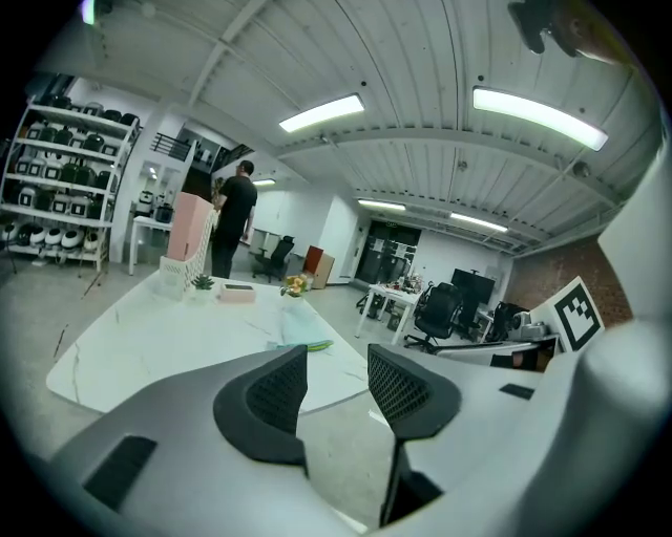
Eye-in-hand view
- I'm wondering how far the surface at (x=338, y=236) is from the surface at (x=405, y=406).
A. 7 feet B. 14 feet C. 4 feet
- B.
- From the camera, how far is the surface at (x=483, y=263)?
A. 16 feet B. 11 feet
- B.
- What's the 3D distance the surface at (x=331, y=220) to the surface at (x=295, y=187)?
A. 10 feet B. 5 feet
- B.
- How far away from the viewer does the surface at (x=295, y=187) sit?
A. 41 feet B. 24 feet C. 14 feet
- C.
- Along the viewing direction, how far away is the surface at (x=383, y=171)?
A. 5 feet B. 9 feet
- B.
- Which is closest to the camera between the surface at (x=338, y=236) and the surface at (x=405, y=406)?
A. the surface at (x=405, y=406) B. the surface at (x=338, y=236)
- A.
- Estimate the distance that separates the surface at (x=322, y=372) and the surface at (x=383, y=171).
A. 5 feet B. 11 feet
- B.
